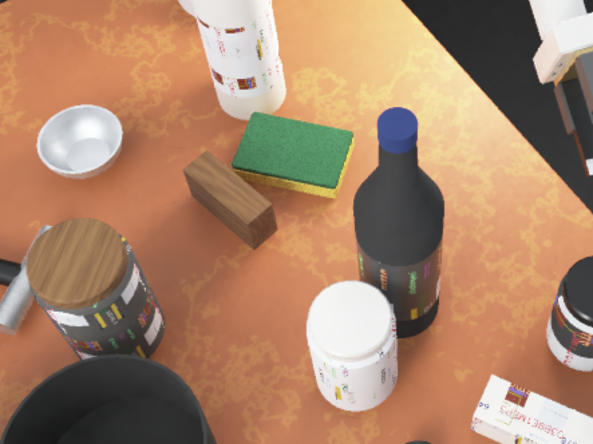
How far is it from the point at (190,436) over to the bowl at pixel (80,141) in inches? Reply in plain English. My estimate is 14.4 inches.
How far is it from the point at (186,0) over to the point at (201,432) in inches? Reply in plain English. My estimate is 20.2 inches.
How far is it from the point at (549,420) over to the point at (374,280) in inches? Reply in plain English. My estimate is 7.8 inches.
